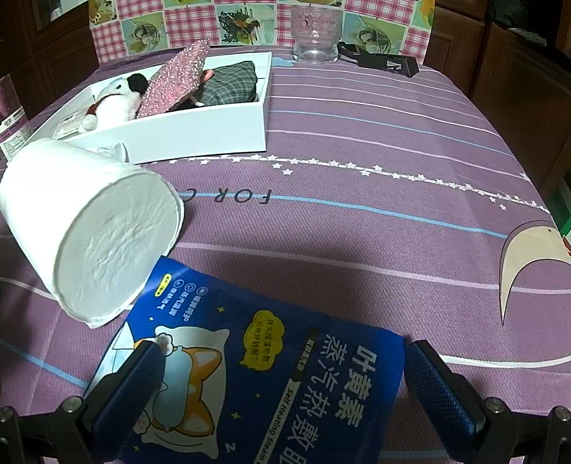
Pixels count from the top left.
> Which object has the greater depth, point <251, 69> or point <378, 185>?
Point <251, 69>.
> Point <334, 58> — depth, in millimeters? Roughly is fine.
395 mm.
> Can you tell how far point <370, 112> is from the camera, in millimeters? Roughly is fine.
263 mm.
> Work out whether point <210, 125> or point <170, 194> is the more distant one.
Point <210, 125>.
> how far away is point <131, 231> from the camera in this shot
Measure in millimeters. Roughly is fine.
115 mm.
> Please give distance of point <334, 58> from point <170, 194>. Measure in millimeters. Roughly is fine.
397 mm.
